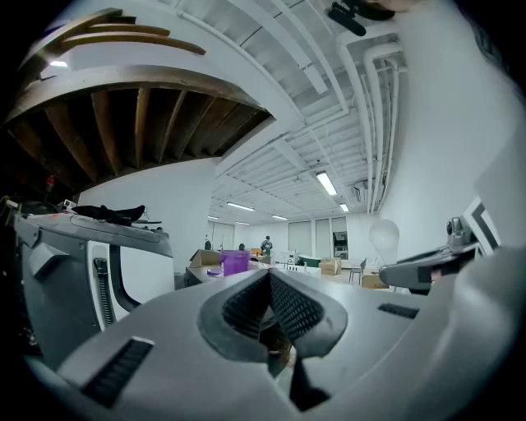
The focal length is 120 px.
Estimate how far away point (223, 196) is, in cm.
402.2
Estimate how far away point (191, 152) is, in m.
1.570
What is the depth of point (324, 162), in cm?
224.8
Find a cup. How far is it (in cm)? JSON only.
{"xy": [236, 261], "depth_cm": 56.6}
